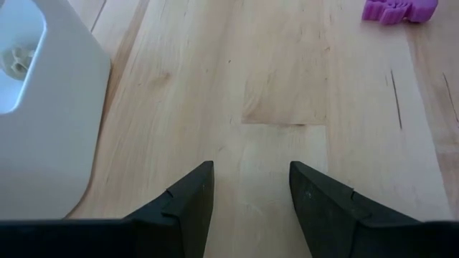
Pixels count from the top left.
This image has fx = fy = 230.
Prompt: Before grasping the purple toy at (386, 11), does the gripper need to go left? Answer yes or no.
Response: no

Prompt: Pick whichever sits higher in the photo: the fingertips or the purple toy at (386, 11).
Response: the purple toy at (386, 11)

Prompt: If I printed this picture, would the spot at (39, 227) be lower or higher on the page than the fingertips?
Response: lower

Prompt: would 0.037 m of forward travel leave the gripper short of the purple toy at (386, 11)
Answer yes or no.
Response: yes

